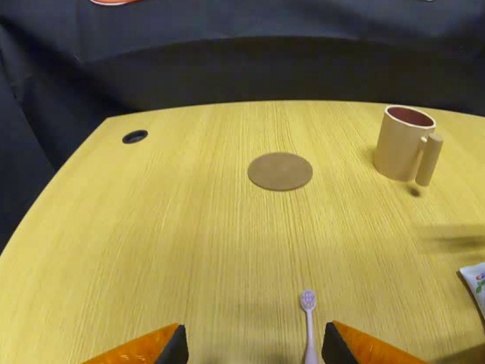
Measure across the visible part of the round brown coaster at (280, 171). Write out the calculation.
Actual span ≈ 9.8 cm
Edges: (247, 171), (312, 171)
Span in pixels = 312 - 247 = 65 px
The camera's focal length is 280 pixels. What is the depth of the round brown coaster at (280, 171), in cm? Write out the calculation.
Distance from the camera = focal length * actual span / span in pixels = 280 * 9.8 / 65 = 42.2 cm
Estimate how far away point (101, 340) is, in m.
0.214
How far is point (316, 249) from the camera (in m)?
0.297
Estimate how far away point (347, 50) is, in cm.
52.6
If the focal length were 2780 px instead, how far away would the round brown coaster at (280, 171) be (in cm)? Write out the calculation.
Distance from the camera = focal length * actual span / span in pixels = 2780 * 9.8 / 65 = 419.1 cm
